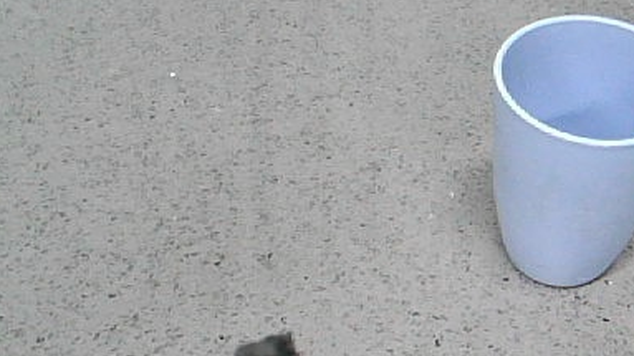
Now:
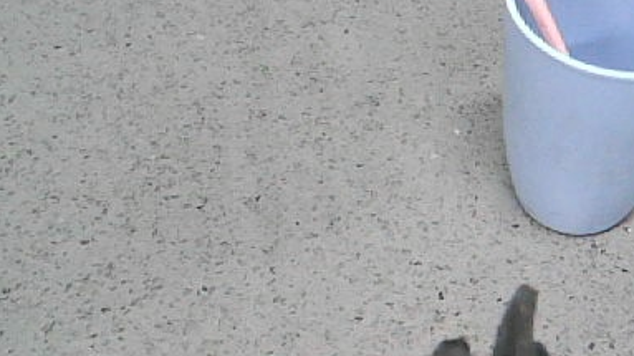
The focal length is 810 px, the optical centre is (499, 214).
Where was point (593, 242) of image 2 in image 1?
[576, 294]
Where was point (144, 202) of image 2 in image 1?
[166, 259]
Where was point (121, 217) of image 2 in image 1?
[145, 273]
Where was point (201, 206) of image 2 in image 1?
[218, 262]
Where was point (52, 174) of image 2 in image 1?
[82, 234]
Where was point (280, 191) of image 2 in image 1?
[290, 248]
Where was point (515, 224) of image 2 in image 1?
[505, 277]
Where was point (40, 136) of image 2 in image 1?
[71, 200]
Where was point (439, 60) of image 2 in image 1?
[435, 130]
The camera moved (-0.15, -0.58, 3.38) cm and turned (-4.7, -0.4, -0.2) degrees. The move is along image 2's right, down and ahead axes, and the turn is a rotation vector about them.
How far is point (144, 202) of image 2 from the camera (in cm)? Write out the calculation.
In image 1: (166, 259)
Lens distortion: small
Without the rotation = (166, 259) rotated by (4.7, 0.4, 0.2) degrees = (173, 191)
Shift in x = 173 - 144 = 29 px
Pixels from centre = 173 - 499 = -326 px
Depth = (focal length * move right - pixels from centre * move ahead) / shift = (810 * (-0.15) - (-326) * 3.38) / 29 = (-121.5 - (-1101.88)) / 29 = 980.38 / 29 = 33.8 cm
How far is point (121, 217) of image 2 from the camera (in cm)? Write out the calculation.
In image 1: (145, 273)
Lens distortion: small
Without the rotation = (145, 273) rotated by (4.7, 0.4, 0.2) degrees = (153, 205)
Shift in x = 153 - 121 = 32 px
Pixels from centre = 153 - 499 = -346 px
Depth = (focal length * move right - pixels from centre * move ahead) / shift = (810 * (-0.15) - (-346) * 3.38) / 32 = (-121.5 - (-1169.48)) / 32 = 1047.98 / 32 = 32.7 cm
